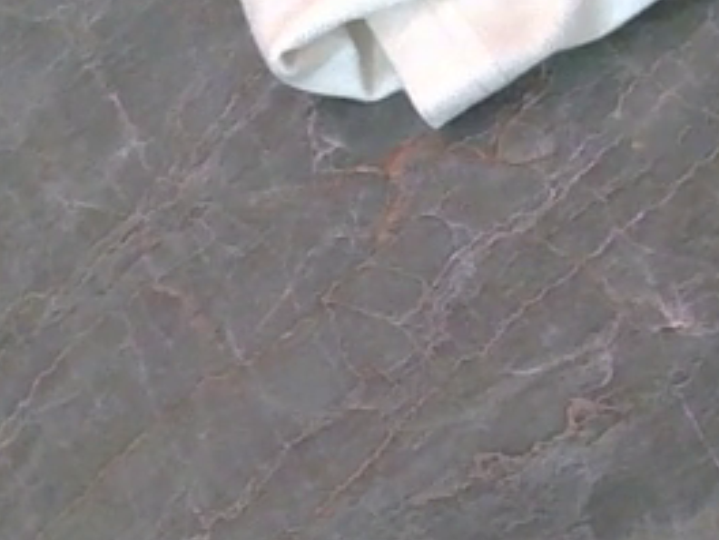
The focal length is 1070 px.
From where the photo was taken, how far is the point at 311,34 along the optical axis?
0.849 feet

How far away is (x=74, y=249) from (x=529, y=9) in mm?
137

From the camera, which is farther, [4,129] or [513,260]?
[4,129]

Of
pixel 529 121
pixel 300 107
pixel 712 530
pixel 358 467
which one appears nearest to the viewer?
pixel 712 530

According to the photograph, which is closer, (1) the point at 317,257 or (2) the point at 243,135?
(1) the point at 317,257

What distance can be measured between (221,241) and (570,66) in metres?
0.098

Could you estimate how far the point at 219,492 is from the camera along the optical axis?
0.247m

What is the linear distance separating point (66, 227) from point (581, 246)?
0.473 ft

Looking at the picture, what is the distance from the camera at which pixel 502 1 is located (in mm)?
255

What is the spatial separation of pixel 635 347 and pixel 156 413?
0.117 meters

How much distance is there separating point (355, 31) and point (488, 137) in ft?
0.136

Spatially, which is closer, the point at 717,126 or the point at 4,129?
the point at 717,126

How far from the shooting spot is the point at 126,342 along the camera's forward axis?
0.276 metres

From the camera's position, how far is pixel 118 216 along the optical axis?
0.296m

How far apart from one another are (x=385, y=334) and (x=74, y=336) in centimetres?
8.7

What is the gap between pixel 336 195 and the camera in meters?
0.273

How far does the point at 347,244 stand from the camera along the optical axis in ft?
0.869

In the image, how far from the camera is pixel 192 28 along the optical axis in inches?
12.47

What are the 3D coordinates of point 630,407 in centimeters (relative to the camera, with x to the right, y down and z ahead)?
(5.7, 2.9, 22.2)

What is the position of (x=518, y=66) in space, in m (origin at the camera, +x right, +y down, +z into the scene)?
(0.038, -0.047, 0.255)

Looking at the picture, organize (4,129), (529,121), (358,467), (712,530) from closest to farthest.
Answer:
(712,530)
(358,467)
(529,121)
(4,129)

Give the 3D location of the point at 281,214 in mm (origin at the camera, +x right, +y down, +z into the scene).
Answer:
(-20, -14, 276)

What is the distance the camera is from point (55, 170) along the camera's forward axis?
12.26 inches
